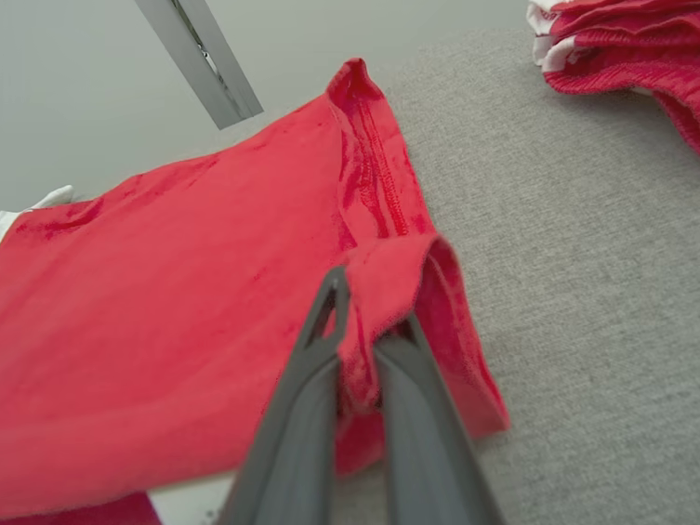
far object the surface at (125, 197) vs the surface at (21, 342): the surface at (125, 197)
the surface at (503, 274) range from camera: 16.3 cm
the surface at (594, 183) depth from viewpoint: 17.6 cm
